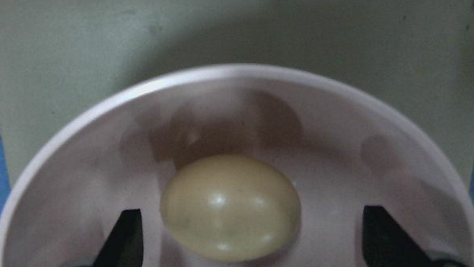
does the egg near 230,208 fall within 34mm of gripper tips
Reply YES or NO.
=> YES.
